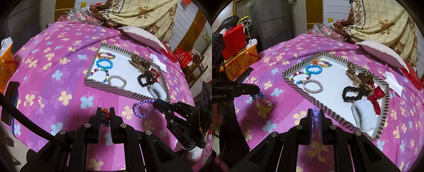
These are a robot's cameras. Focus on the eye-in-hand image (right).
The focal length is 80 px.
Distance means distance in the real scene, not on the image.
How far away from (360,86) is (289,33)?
1.502 meters

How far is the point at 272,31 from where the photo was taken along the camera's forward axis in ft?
2.887

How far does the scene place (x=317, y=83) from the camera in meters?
0.265

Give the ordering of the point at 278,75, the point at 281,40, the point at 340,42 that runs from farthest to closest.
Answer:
the point at 281,40
the point at 340,42
the point at 278,75

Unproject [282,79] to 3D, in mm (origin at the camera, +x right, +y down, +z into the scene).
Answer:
(-121, -44, 290)

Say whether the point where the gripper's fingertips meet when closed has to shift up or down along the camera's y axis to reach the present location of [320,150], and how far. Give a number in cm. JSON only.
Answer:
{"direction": "down", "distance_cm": 9.3}

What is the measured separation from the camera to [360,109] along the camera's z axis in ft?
0.515

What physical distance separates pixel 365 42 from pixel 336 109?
463 mm

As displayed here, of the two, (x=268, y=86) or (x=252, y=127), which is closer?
(x=252, y=127)

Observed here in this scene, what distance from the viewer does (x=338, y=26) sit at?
0.711 m

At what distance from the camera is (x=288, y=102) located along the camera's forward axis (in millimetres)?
224

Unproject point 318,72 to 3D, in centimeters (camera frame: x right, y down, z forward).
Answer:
(1.7, -6.6, 29.4)

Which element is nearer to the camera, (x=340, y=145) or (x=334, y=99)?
(x=340, y=145)

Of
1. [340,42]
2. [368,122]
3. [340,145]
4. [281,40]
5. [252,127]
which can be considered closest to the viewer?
[340,145]

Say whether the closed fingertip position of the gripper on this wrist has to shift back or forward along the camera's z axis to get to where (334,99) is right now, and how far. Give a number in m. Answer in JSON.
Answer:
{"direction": "forward", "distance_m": 0.093}

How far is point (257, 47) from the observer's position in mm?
983

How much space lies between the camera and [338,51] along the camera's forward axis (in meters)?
0.440

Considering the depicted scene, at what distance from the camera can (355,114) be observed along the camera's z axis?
17.8 cm

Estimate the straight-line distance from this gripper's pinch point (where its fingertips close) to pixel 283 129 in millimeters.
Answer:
106

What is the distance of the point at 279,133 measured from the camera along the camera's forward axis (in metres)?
0.165

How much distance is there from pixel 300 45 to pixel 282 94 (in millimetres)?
459

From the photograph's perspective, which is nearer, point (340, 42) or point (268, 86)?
point (268, 86)

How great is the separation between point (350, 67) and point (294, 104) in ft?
0.731

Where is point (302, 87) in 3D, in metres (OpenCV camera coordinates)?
(-0.036, -0.010, 0.254)

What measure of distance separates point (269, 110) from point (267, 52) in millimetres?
519

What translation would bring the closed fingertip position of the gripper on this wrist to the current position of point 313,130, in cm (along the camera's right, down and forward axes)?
(-0.2, 5.6, 4.2)

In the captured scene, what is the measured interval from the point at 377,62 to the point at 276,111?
0.607 metres
